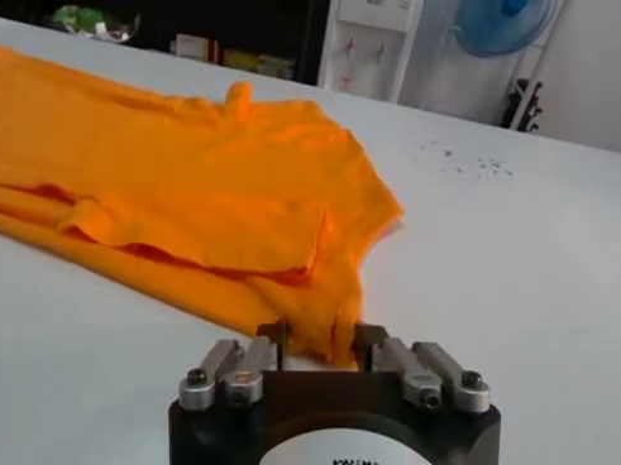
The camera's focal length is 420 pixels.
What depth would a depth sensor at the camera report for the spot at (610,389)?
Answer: 24.4 centimetres
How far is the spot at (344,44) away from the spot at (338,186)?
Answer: 121.2 centimetres
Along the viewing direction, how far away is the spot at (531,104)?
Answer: 166.8 centimetres
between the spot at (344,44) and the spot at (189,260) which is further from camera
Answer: the spot at (344,44)
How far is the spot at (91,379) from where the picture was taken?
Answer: 19.7 centimetres
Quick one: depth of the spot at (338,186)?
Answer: 38.5 centimetres
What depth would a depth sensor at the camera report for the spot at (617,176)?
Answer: 52.7 centimetres
